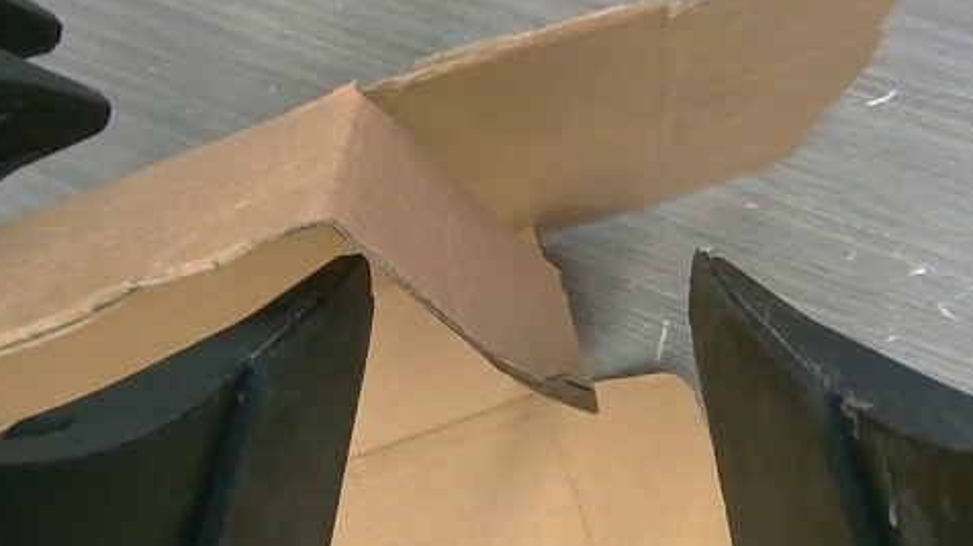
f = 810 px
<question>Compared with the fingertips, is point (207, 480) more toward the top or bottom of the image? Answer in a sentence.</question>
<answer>Point (207, 480) is nearer the bottom of the image than the fingertips.</answer>
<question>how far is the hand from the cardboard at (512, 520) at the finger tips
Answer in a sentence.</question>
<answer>The separation between the fingertips and the cardboard at (512, 520) measures 19.4 cm.</answer>
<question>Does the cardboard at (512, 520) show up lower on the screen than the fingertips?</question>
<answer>Yes.</answer>
